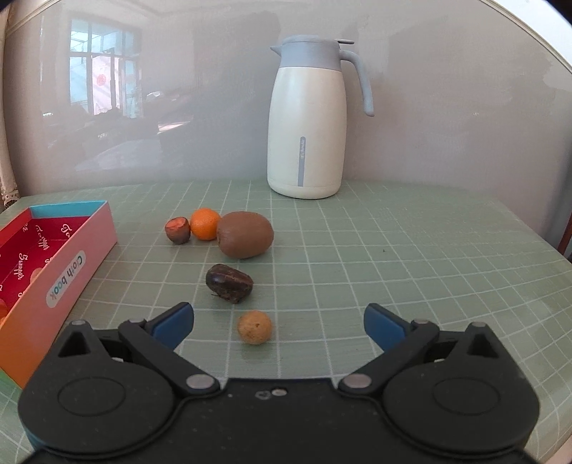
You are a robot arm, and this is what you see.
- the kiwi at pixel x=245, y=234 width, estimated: 2.3 inches
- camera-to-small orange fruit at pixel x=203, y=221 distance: 11.7 inches
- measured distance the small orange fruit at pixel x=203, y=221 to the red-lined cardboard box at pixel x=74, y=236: 5.8 inches
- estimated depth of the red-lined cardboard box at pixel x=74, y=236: 8.1 inches
